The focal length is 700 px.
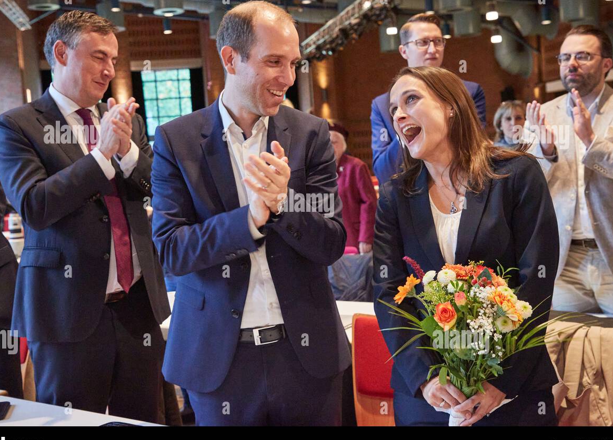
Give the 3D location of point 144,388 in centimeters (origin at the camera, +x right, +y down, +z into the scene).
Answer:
(-57, 60, 246)

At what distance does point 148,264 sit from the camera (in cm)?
245

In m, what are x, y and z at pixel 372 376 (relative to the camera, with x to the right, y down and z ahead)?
(0.25, 0.60, 2.66)

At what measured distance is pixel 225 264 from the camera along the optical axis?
189 centimetres

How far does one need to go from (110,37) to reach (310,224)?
118 centimetres

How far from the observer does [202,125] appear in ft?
6.36

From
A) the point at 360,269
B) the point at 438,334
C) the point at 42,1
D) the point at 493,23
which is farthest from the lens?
the point at 493,23

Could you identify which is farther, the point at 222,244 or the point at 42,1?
the point at 42,1

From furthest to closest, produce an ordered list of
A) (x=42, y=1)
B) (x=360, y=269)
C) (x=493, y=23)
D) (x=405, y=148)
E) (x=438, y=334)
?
(x=493, y=23) → (x=42, y=1) → (x=360, y=269) → (x=405, y=148) → (x=438, y=334)

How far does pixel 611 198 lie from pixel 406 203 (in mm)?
1445

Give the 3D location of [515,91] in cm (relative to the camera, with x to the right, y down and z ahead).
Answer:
(521, -320, 1744)

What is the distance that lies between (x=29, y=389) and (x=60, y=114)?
1.69 metres

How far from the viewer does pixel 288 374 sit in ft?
6.19

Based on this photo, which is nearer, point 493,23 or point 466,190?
point 466,190

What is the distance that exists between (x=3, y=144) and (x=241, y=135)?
918 mm

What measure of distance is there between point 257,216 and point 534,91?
16205mm

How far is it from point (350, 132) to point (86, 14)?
50.1 ft

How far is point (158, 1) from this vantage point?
10.1 meters

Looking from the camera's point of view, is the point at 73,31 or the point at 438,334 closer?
the point at 438,334

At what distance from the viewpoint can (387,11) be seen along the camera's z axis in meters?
10.3

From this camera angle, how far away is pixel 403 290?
1.78 metres

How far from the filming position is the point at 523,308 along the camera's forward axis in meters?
1.68

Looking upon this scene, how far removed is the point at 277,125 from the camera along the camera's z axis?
1.97m
